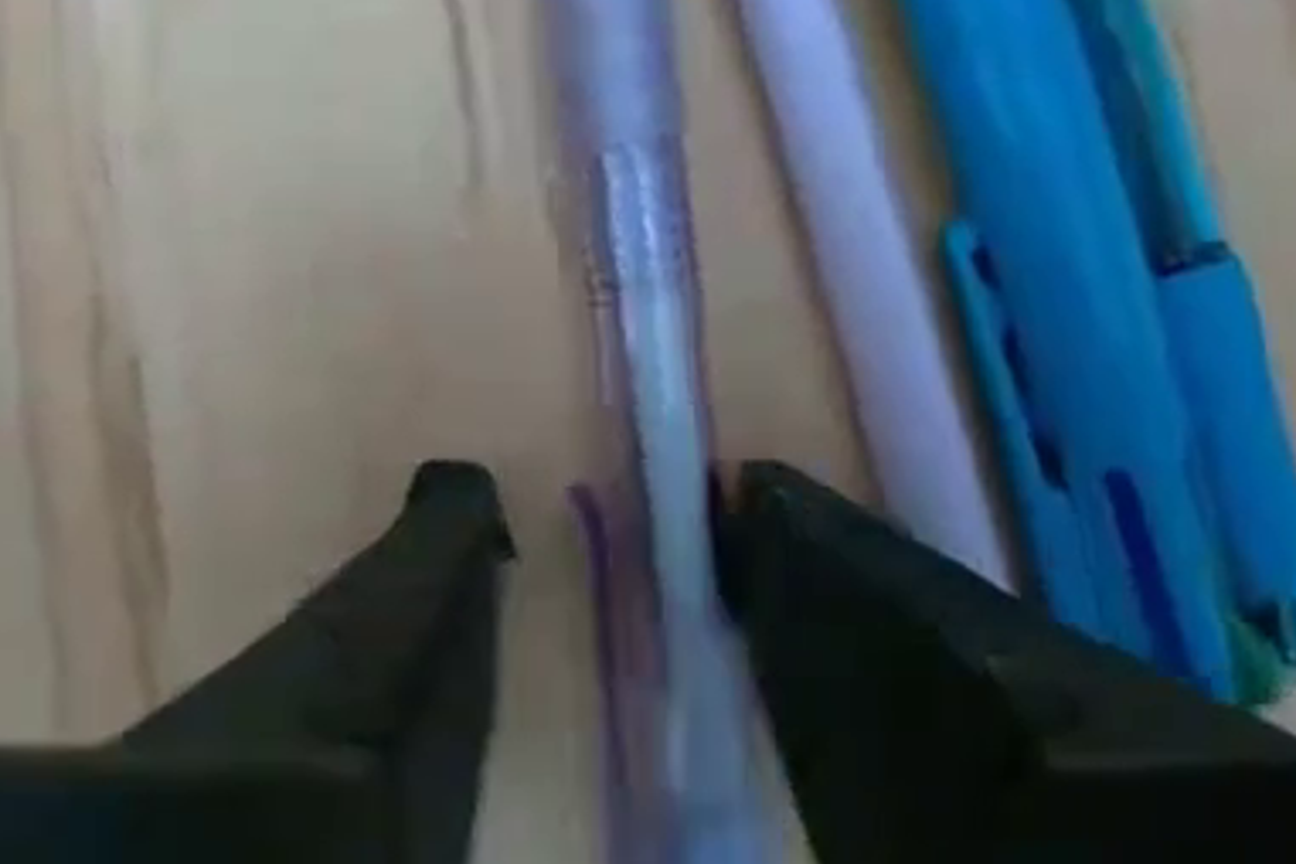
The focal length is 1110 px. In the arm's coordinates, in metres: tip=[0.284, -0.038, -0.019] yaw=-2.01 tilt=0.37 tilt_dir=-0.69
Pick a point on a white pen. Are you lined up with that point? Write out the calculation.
White pen: pixel (814, 141)
Spot straight below the gripper: (615, 501)
Offset right in the picture ≈ 0.017 m
Offset up in the picture ≈ 0.034 m
Picture right, in the arm's axes = (cos(yaw), sin(yaw)) = (cos(-2.01), sin(-2.01)) = (-0.425, -0.905)
Picture up, in the arm's axes = (-sin(yaw), cos(yaw)) = (0.905, -0.425)
Move = offset right × picture right + offset up × picture up = 0.017 × (-0.425, -0.905) + 0.034 × (0.905, -0.425) = (0.024, -0.030) m
Target = tip + move = (0.284, -0.038) + (0.024, -0.030) = (0.308, -0.068) m
Distance to move = √(0.024² + (-0.030)²) = 0.038 m
Lined up (within 0.02 m)? 0.038 ≥ 0.02, so no
